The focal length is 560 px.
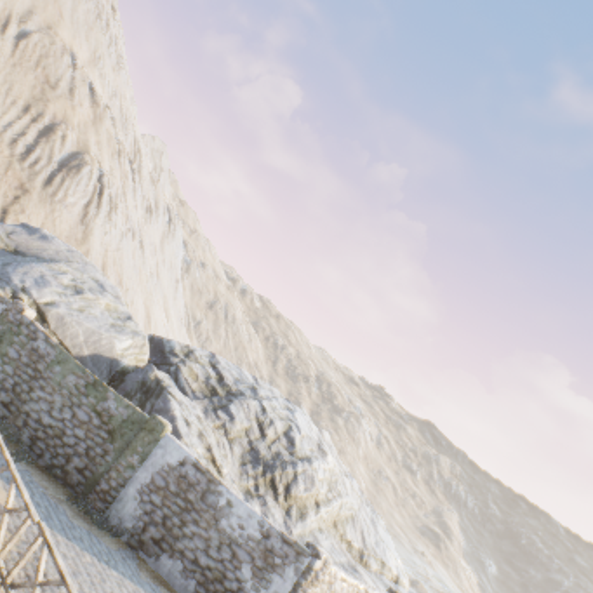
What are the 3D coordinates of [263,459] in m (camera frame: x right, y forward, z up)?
(-1.49, 24.40, -6.83)

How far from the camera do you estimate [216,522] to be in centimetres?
1669

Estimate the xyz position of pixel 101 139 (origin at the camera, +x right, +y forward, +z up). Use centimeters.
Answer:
(-2078, 5702, 1678)

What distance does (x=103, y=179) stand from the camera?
5184 centimetres

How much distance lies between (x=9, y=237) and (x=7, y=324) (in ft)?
25.4

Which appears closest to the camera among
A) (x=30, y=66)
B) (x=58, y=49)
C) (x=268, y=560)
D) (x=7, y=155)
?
(x=268, y=560)

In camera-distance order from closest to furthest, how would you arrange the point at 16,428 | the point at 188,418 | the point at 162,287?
the point at 16,428 → the point at 188,418 → the point at 162,287

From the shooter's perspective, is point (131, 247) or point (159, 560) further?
point (131, 247)

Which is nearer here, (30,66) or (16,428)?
(16,428)

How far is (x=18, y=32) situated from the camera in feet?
169

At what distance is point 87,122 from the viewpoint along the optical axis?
55384mm

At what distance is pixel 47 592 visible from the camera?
37.5 ft

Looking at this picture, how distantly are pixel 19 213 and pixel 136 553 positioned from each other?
104ft

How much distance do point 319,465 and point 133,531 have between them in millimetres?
12104

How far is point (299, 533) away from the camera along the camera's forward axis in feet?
74.4

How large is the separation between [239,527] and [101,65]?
70.3 metres

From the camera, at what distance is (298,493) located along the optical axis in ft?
80.4

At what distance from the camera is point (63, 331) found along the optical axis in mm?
20569

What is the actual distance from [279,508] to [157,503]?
740cm

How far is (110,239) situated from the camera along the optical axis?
51148 millimetres

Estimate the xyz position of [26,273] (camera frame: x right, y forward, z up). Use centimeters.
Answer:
(-1054, 2130, 96)

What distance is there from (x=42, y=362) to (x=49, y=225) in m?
28.4
